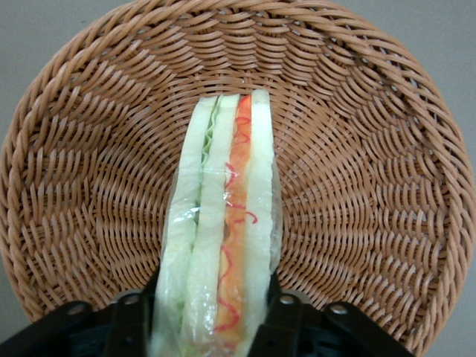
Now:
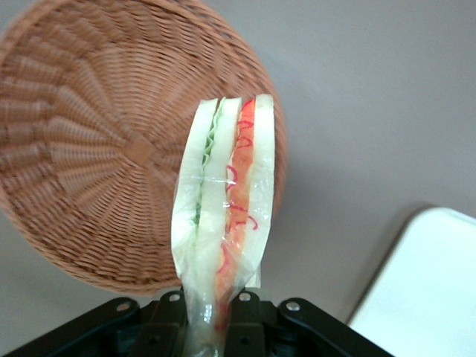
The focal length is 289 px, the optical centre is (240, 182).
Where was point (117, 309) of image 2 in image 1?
on the gripper
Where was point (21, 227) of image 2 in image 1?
[29, 305]
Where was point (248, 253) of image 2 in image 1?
moved
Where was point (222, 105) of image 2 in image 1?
moved
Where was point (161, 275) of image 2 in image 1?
out of view
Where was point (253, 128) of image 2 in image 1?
moved
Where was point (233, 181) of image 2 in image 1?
moved
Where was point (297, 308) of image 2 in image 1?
on the gripper
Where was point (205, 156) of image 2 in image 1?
moved
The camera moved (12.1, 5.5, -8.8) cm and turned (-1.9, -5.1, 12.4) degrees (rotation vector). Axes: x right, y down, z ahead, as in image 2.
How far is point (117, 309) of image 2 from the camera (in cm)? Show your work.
Same point in image 1: it moves with the camera, so can't triangulate
Depth ≈ 10.6 cm
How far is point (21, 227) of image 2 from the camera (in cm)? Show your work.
Same point in image 1: (29, 305)
Lens distortion: small
With the camera's turn undone = (29, 305) rotated by (1.9, 5.1, -12.4) degrees = (96, 324)
Shift in y = 324 - 227 = 97 px
Pixels from centre = 324 - 182 = 142 px
Depth = (focal length · move down - pixels from centre · move ahead) / shift = (289 · 5.5 - 142 · (-8.8)) / 97 = (1589.5 - (-1249.6)) / 97 = 2839.1 / 97 = 29.3 cm
